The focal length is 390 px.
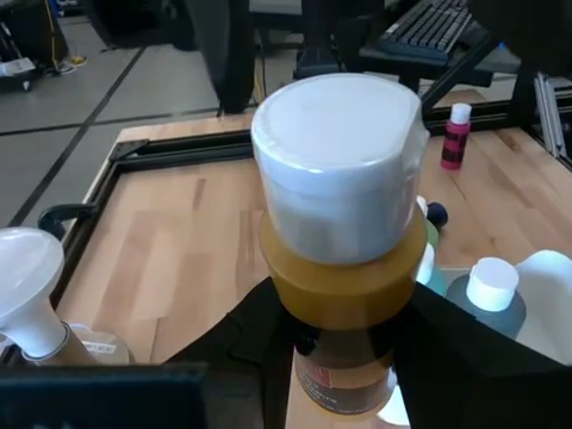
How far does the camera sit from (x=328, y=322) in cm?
7.1

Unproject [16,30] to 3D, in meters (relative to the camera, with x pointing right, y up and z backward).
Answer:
(-2.430, 1.659, -3.575)

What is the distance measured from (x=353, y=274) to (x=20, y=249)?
12.21 inches

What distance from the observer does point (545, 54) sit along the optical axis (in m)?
0.07

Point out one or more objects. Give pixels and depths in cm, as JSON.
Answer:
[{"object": "ochre bottle", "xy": [336, 257], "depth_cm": 6.1}]

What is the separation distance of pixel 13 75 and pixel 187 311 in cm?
402.7

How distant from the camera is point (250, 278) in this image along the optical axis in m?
0.47

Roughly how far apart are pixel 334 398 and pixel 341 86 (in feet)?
0.24

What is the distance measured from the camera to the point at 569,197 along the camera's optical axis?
522 mm

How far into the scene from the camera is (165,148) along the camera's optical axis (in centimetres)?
71.8

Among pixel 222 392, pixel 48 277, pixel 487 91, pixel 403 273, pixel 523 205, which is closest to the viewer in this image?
pixel 222 392

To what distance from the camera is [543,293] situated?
0.37 m

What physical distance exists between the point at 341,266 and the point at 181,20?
0.371 ft

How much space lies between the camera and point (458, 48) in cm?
80.8

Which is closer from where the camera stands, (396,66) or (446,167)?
(446,167)

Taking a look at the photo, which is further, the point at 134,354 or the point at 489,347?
the point at 134,354

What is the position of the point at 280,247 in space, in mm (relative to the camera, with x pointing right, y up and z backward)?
(-1, -6, -68)

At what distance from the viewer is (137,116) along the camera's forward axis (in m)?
2.87
